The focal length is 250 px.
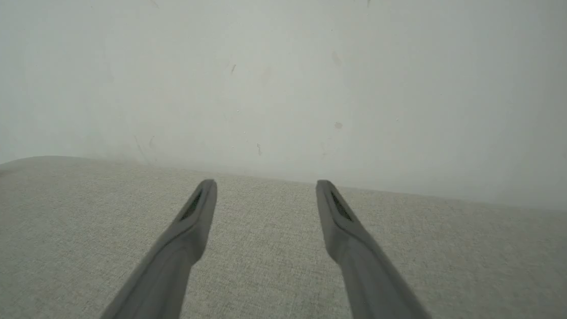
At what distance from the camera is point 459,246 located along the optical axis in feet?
0.673

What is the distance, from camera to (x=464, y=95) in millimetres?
306

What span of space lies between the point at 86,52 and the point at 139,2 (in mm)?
165

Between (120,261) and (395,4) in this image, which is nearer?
(120,261)

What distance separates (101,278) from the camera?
170mm

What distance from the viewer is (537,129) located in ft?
0.986

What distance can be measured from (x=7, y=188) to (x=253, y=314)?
401 mm

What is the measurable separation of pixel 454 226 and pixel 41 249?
35.9 centimetres

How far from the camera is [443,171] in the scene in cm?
35.5

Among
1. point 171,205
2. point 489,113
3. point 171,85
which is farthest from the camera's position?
point 171,85

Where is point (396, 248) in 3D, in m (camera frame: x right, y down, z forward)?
(0.087, 0.070, 0.202)

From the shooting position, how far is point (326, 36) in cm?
31.5

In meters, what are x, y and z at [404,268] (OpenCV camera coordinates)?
(0.085, 0.077, 0.183)

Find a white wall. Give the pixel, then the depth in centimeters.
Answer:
(269, 75), 35.9 centimeters

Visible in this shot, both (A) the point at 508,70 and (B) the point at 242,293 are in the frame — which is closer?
(B) the point at 242,293

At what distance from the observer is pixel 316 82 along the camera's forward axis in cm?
34.6

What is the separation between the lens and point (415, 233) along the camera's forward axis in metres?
0.219

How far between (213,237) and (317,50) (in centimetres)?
26.0
